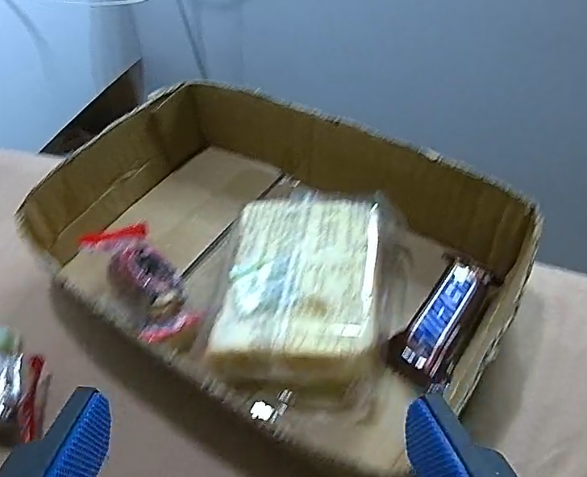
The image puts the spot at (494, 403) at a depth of twenty-four centimetres.
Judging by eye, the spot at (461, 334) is twenty-four centimetres from the camera.
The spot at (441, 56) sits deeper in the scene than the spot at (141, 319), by thirty-seven centimetres.
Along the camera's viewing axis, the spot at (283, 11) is sixty-six centimetres out.
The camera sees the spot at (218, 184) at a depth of thirty-five centimetres.
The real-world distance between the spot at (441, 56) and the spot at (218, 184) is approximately forty-two centimetres.
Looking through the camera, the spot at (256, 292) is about twenty-five centimetres away.
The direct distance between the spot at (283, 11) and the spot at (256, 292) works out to fifty-four centimetres.
